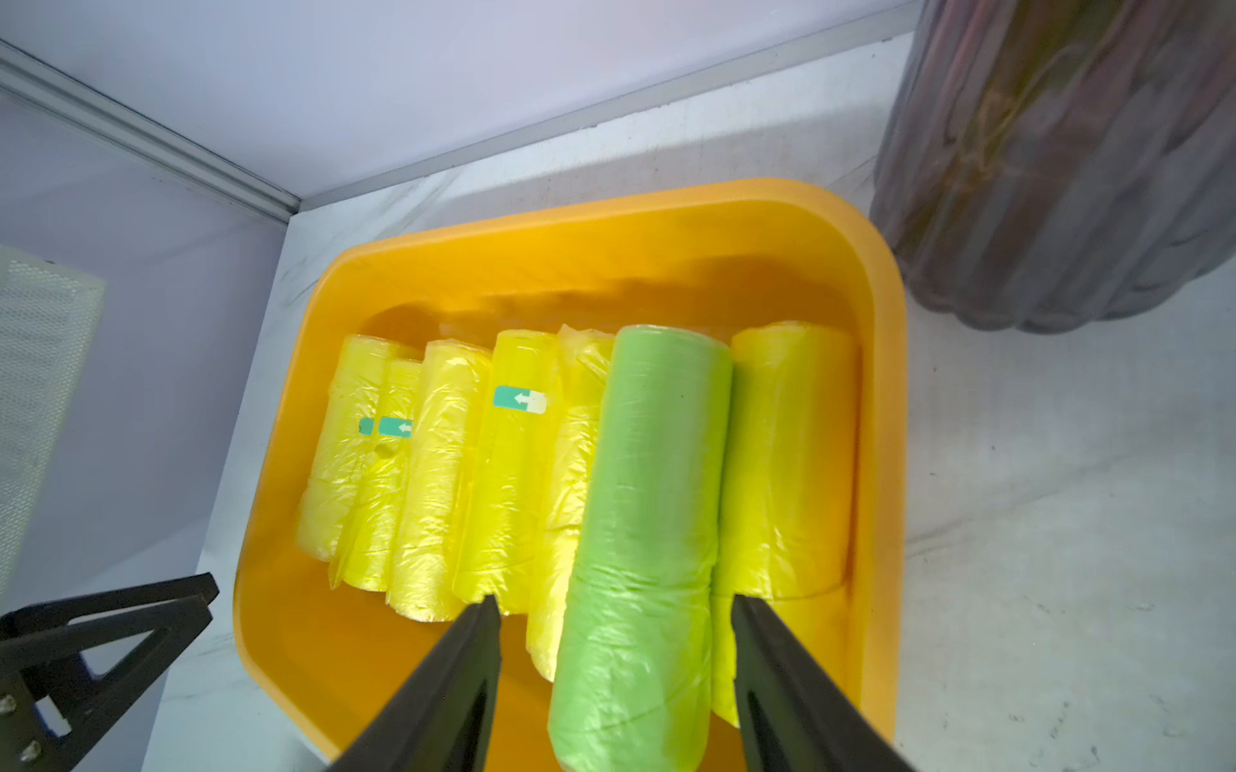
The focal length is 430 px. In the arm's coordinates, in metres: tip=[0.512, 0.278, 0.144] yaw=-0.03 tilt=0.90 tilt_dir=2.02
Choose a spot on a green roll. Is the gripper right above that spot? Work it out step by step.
Green roll: pixel (649, 500)
Where the gripper would land: (693, 596)
Gap right in the image ≈ -0.010 m
Gap up in the image ≈ 0.027 m
Image right, in the arm's axes = (cos(yaw), sin(yaw)) = (cos(-0.03), sin(-0.03)) = (1.000, -0.030)
Image up, in the arm's axes = (-sin(yaw), cos(yaw)) = (0.030, 1.000)
Move = gap right · image right + gap up · image up = -0.010 · (1.000, -0.030) + 0.027 · (0.030, 1.000) = (-0.009, 0.027) m
Target = tip + move = (0.512, 0.278) + (-0.009, 0.027) = (0.503, 0.305) m
Distance to move = √((-0.009)² + 0.027²) = 0.028 m
Lined up (within 0.02 m)? 0.028 ≥ 0.02, so no
